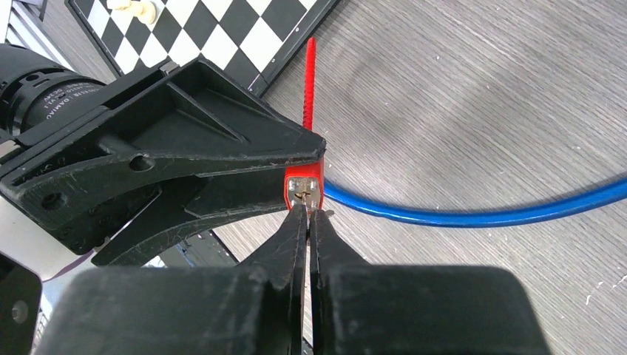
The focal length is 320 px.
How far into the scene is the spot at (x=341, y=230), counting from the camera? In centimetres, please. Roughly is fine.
32
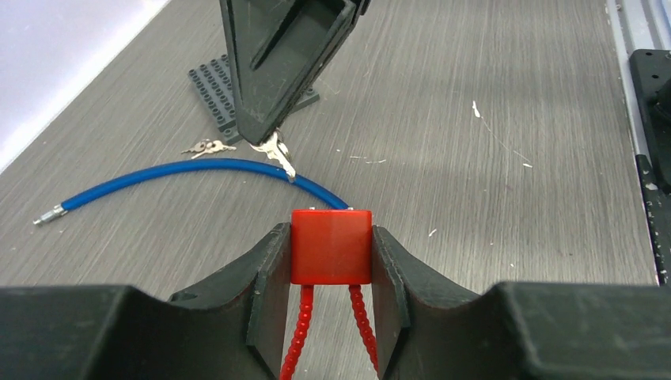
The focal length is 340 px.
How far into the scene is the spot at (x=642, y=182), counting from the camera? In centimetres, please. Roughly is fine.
32
